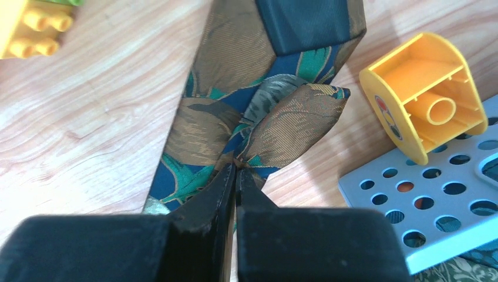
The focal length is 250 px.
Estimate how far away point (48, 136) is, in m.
0.159
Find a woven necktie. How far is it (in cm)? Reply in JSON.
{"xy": [262, 106], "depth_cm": 15.0}
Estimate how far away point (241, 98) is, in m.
0.150
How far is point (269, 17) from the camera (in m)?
0.132
